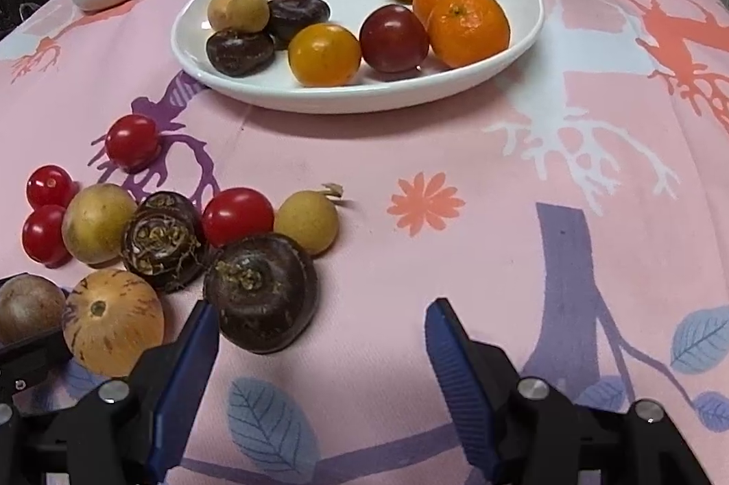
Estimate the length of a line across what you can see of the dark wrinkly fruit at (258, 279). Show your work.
Physical size: about 4.2 cm
Opposite edges: (239, 239), (290, 343)
Apparent size = sqrt((290 - 239)^2 + (343 - 239)^2) = 116 px
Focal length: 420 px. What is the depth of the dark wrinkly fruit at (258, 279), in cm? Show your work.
Depth = focal length * physical size / apparent size = 420 * 4.2 / 116 = 15.2 cm
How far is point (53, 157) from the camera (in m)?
0.245
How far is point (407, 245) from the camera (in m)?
0.169
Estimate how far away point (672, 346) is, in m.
0.117
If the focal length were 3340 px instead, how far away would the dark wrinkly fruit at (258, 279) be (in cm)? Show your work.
Depth = focal length * physical size / apparent size = 3340 * 4.2 / 116 = 120.9 cm
